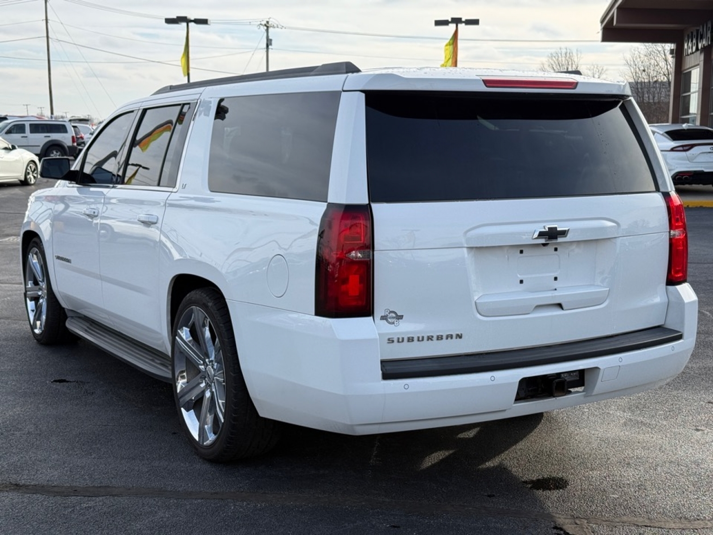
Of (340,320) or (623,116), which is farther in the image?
(623,116)

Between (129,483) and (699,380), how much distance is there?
379 centimetres

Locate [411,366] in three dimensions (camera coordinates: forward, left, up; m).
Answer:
(3.59, -0.23, -0.41)

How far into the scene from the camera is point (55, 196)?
639cm

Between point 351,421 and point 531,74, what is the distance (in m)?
1.78

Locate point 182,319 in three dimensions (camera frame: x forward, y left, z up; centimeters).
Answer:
(459, 91, -27)

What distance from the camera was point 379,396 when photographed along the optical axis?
11.6 ft

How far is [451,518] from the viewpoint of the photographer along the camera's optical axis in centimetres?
377

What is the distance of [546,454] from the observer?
4.58 metres

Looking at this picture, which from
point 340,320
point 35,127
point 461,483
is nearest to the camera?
point 340,320

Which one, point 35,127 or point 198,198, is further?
point 35,127

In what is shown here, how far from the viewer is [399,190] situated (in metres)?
3.65

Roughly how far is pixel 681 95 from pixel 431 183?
32.2 meters

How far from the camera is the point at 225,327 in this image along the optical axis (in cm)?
416

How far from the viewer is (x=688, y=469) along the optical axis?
432 cm

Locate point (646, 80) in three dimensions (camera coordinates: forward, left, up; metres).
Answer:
(63.94, -21.15, 13.62)

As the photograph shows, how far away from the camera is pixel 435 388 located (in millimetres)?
3586

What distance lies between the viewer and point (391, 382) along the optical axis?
3549mm

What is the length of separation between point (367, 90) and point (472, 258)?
83 centimetres

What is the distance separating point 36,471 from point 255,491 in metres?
1.12

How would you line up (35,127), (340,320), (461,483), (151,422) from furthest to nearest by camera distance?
(35,127) > (151,422) > (461,483) > (340,320)

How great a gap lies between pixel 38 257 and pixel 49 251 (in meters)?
0.48

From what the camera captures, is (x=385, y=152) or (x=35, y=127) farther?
(x=35, y=127)
